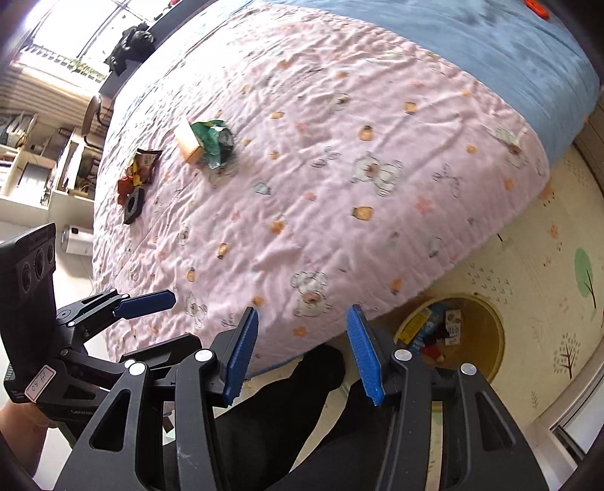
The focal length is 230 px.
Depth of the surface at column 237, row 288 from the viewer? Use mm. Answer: ~295 millimetres
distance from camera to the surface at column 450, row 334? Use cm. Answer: ~56.9 centimetres
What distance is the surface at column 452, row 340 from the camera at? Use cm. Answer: ~56.3 centimetres
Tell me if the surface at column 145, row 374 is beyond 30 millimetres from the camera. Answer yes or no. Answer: Yes
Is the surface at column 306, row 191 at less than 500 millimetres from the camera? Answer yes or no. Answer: Yes
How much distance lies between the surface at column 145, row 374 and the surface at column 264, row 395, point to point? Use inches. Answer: ~18.9 inches
